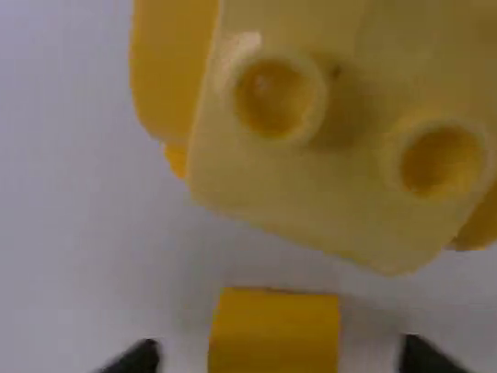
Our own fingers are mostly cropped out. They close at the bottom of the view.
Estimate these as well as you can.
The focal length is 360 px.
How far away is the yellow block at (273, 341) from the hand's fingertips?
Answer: 0.014 m
